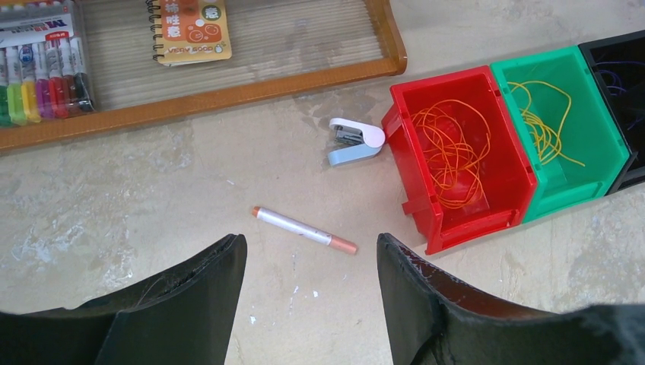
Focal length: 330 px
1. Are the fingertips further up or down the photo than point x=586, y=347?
up
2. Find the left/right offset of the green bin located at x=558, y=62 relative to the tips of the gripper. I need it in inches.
right by 11 in
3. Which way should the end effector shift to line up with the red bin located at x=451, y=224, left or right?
right
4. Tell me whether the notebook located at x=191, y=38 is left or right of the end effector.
left
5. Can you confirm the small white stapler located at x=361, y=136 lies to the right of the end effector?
yes
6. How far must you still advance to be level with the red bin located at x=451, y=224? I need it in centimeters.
13 cm
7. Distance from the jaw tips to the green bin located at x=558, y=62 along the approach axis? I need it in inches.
11 in
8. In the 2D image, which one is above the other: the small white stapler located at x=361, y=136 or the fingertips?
the small white stapler located at x=361, y=136
